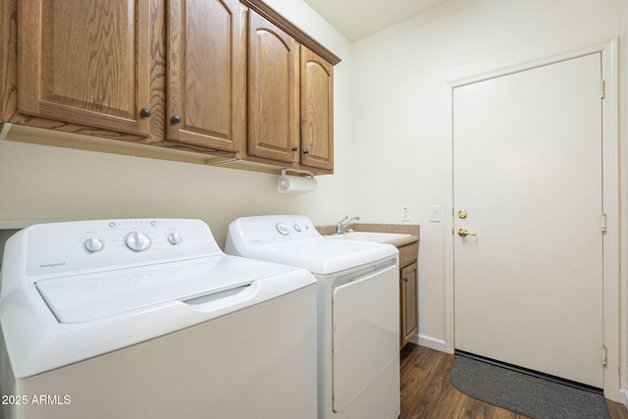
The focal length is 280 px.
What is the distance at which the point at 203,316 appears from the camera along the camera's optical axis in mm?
647

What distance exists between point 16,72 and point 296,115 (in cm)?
115

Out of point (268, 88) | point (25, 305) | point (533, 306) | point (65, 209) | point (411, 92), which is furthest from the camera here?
point (411, 92)

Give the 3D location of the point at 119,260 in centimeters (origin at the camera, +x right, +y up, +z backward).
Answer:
(-66, -17, -95)

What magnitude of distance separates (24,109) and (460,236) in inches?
95.5

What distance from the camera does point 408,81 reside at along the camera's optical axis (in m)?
2.41

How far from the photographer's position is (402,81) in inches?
96.3

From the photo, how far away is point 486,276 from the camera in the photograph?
2045 millimetres

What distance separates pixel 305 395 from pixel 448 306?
1669 mm

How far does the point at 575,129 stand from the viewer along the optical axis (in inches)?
68.4

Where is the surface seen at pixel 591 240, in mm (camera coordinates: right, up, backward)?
(1683, -191, -1702)

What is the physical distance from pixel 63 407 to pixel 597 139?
2.54 metres

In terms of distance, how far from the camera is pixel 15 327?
1.73 feet

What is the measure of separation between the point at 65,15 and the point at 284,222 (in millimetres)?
1214

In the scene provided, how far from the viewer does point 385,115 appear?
2.55 metres

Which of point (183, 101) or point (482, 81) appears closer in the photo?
point (183, 101)

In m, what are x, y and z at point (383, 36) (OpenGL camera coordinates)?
(0.63, 1.57, -2.55)

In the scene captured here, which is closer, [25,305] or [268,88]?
[25,305]

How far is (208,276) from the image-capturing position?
880 millimetres

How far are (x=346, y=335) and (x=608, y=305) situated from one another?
170cm

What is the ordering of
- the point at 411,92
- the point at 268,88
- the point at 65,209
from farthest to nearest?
the point at 411,92
the point at 268,88
the point at 65,209

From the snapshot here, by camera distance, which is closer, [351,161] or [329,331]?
[329,331]

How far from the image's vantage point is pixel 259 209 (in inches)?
72.3
